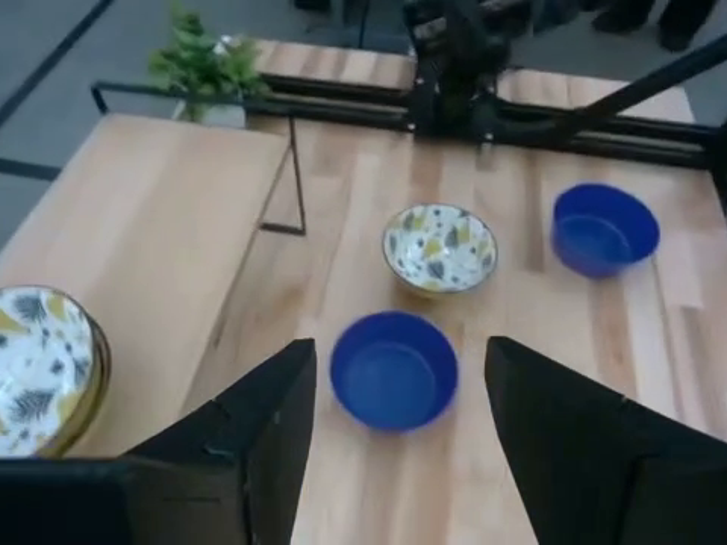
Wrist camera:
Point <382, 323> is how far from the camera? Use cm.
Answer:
Approximately 49.9cm
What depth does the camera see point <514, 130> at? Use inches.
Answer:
Approximately 27.6in
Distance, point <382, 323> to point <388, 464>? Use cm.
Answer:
Approximately 13.5cm
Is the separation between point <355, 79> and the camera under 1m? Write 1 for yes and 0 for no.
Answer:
1
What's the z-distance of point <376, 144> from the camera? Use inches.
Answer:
Approximately 28.1in
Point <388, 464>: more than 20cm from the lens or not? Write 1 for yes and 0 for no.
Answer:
1
